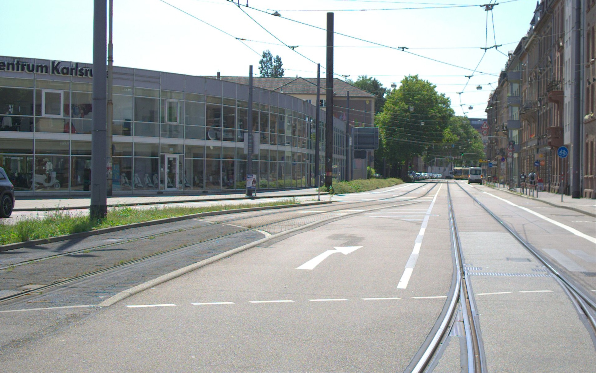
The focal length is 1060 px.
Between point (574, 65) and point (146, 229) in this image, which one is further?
point (574, 65)

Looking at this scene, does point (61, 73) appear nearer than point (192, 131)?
Yes

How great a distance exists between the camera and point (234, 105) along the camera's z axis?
233 feet

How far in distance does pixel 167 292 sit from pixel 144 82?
1928 inches

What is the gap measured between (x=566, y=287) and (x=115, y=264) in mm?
6877

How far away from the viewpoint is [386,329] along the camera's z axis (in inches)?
410

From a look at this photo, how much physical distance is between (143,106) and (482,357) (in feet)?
174

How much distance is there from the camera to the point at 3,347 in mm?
8763

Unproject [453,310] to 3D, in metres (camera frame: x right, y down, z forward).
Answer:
(1.80, 1.46, 12.19)

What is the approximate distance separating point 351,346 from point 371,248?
1194cm

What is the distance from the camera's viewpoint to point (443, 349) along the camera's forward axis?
30.7 feet

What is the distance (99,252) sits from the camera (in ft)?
62.4

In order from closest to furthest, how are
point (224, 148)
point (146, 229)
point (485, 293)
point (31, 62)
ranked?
point (485, 293) < point (146, 229) < point (31, 62) < point (224, 148)

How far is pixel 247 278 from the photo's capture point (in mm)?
14873

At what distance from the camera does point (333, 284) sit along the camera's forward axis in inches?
573

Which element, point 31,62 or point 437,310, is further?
point 31,62

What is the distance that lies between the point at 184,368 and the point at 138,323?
2300 millimetres

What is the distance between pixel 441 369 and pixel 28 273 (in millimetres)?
7877

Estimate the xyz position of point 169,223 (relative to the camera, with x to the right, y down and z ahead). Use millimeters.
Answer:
(-3293, 1050, 27784)

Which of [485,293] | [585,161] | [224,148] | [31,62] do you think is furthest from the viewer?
[224,148]

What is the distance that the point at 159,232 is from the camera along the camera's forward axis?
2483 cm

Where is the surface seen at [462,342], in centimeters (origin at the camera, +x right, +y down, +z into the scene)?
(154, 146, 985)

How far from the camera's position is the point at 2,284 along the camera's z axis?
13608 millimetres
